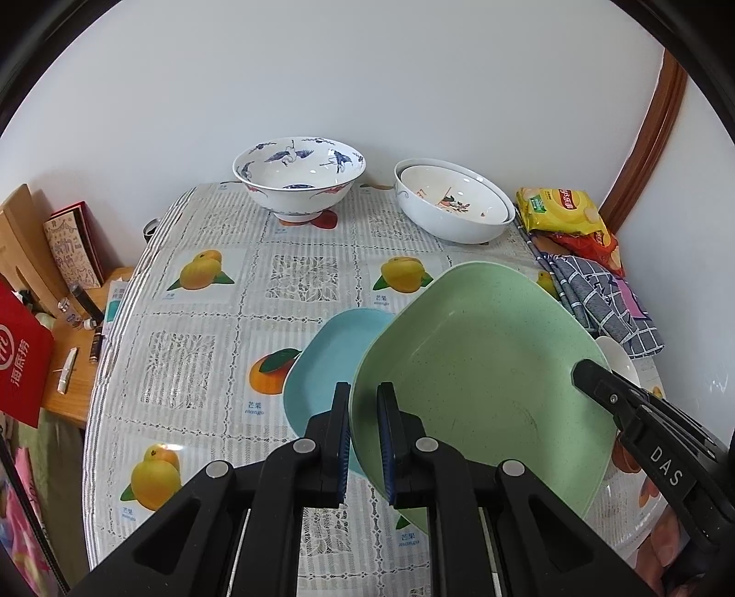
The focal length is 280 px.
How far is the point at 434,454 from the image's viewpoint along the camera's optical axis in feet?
0.236

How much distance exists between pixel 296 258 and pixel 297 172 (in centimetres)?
17.6

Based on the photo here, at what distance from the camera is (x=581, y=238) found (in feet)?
1.377

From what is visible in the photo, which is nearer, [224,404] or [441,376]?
[441,376]

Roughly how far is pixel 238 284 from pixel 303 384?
0.147 meters

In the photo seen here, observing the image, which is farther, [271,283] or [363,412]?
[271,283]

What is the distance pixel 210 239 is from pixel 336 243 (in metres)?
0.175

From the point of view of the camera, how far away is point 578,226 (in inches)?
15.37

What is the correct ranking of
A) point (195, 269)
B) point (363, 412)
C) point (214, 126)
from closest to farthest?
point (363, 412) < point (195, 269) < point (214, 126)

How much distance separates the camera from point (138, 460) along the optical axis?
17.1cm

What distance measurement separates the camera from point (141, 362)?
224 mm

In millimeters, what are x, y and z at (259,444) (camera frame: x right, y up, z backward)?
(-86, -104, -208)

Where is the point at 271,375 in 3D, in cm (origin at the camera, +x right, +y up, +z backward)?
(-8.4, -5.1, -24.5)

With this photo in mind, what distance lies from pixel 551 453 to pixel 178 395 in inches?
11.69

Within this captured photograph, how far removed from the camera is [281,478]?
0.062 meters

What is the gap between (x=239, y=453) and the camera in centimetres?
20.0

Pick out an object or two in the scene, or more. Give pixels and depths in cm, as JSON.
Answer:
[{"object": "green plate", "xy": [483, 363], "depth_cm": 14.7}, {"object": "table", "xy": [207, 257], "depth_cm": 31.1}, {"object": "crane bowl", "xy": [299, 179], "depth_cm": 40.1}, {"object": "blue plate", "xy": [326, 363], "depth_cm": 24.7}]

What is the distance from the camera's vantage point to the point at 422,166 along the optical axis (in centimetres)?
42.2
